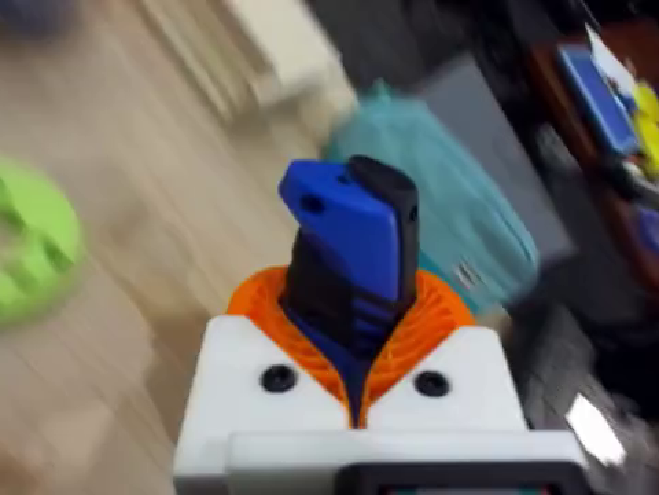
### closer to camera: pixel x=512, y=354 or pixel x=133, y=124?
Pixel x=133, y=124.

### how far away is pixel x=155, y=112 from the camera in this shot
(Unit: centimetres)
36.1 cm.

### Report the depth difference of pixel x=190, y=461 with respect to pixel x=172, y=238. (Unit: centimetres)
-20.9 cm.

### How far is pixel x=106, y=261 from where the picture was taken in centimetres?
30.3 cm.

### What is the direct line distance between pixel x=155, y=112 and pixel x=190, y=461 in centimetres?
29.3 cm.

